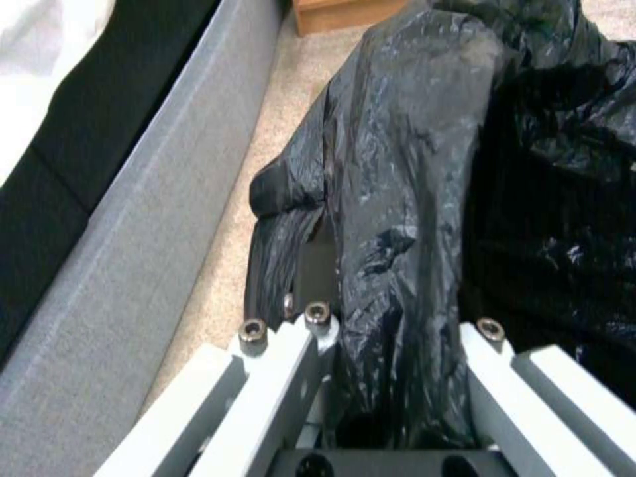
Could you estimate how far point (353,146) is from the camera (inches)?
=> Around 4.4 in.
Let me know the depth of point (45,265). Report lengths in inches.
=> Maybe 14.3 in.
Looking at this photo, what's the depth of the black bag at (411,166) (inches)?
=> Around 3.9 in.
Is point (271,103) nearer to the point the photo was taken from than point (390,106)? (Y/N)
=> N
